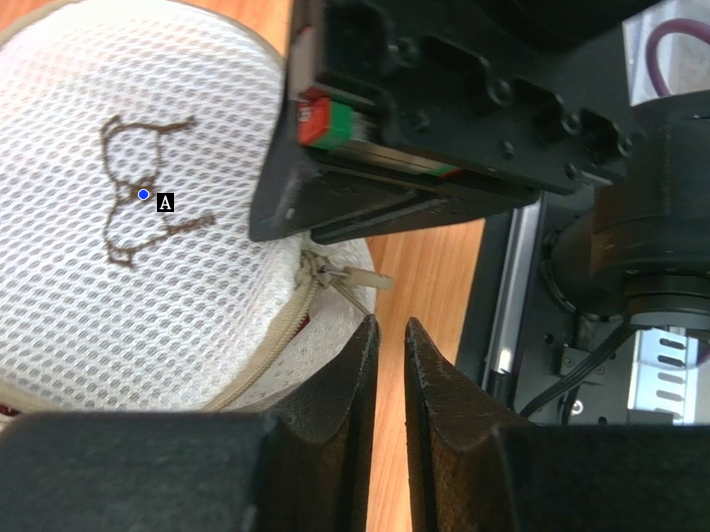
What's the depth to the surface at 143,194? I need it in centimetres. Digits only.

16.0

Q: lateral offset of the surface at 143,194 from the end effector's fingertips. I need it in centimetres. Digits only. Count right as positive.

-8.4

